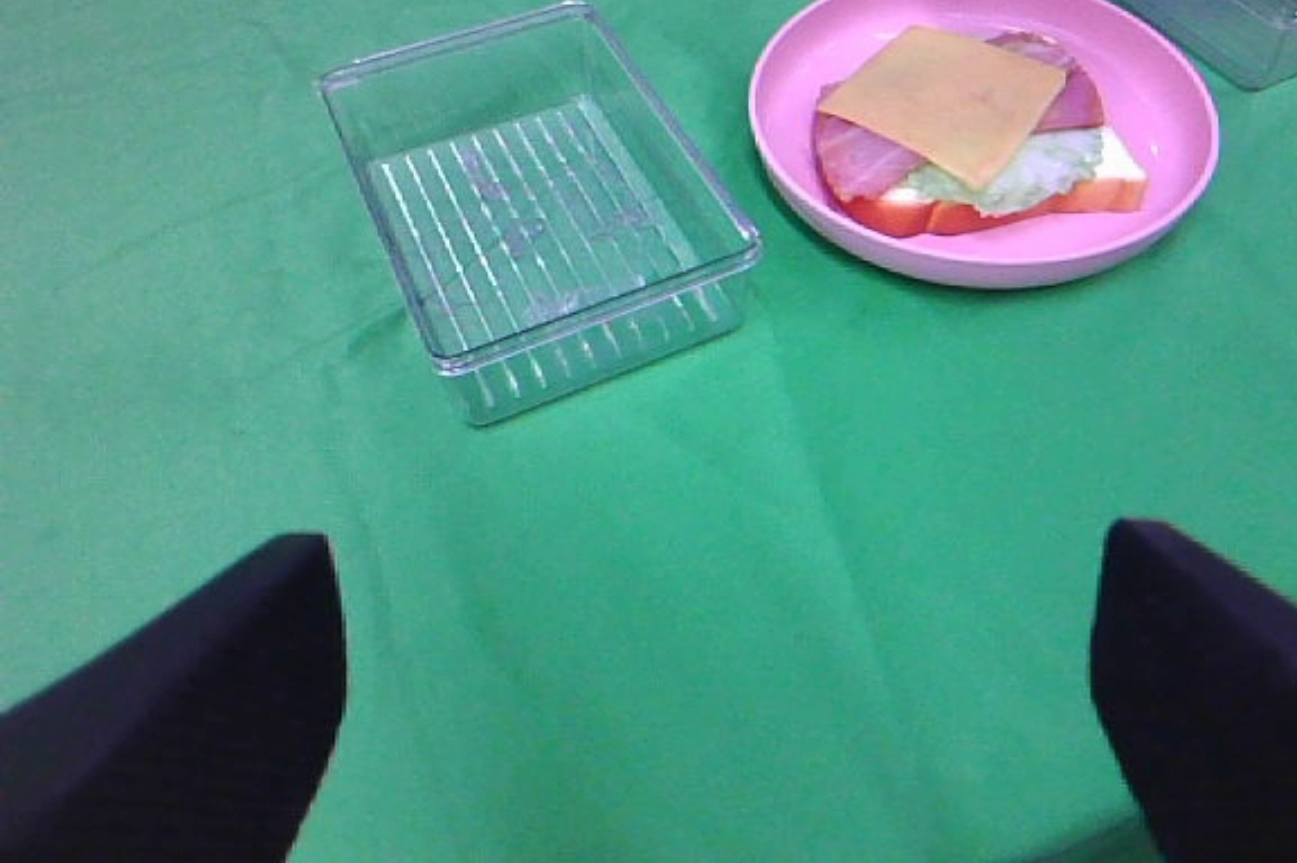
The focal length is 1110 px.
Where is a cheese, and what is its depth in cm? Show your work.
Pixel: (951, 97)
Edge pixels: (876, 56), (1028, 133)
Span in pixels = sqrt((1028 - 876)^2 + (133 - 56)^2) = 170 px
Real span: about 8.3 cm
Depth = focal length * real span / span in pixels = 1110 * 8.3 / 170 = 54.2 cm
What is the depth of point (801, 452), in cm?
42.3
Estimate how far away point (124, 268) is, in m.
0.493
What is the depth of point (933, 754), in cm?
34.9
